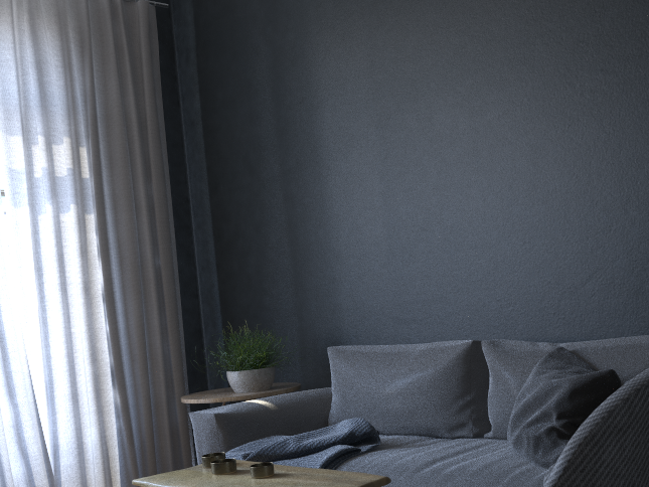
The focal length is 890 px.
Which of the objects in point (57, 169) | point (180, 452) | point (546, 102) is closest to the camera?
point (546, 102)

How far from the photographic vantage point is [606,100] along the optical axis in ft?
10.9

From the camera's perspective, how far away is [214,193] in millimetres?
5184

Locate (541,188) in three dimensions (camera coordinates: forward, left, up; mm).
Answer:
(3548, -870, 220)

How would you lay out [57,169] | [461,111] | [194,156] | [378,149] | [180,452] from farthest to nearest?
[194,156] → [180,452] → [57,169] → [378,149] → [461,111]

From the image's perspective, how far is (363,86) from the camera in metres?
4.28

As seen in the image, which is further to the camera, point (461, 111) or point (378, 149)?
point (378, 149)

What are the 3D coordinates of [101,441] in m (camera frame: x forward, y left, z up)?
(4.60, 1.15, -1.02)

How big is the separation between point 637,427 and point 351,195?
115 inches

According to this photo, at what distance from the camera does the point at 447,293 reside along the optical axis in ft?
12.9

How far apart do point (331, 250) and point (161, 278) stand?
1.06m

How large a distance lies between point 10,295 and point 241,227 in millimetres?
1277

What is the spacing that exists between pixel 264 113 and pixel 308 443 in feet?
6.76

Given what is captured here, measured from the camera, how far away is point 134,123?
492 cm

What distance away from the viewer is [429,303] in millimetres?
4002

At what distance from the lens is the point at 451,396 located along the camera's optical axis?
3.46 meters

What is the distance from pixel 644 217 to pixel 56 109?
116 inches

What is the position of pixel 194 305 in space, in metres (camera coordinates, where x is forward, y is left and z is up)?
(5.30, 0.76, -0.37)

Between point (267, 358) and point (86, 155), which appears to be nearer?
point (267, 358)

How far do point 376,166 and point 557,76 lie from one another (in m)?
1.03

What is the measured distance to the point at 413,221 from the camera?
13.3 feet

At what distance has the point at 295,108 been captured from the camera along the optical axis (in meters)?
4.64

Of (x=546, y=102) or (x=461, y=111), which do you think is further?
(x=461, y=111)
